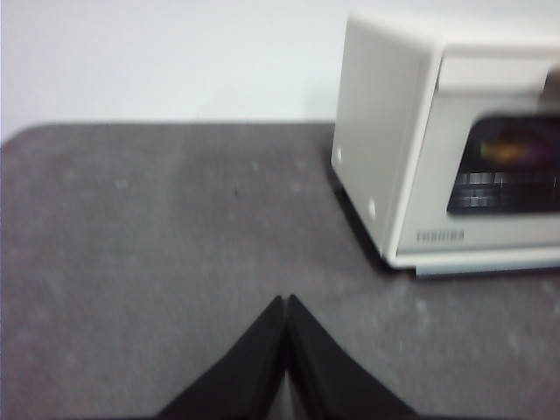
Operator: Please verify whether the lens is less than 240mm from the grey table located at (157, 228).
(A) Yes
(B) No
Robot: B
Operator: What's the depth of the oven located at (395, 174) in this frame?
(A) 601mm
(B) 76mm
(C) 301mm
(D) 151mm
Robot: C
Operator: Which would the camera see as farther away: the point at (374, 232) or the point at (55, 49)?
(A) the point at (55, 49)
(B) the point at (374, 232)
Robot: A
